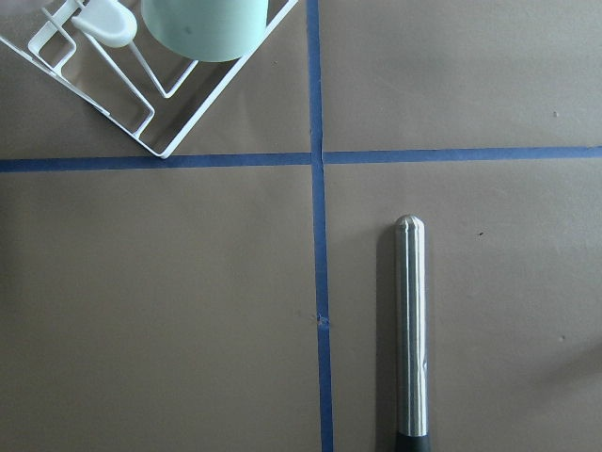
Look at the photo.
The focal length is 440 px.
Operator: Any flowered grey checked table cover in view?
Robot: no
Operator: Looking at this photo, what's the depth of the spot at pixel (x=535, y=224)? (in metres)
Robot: approximately 0.370 meters
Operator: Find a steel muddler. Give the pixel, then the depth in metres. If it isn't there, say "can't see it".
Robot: (x=410, y=330), 0.346 meters
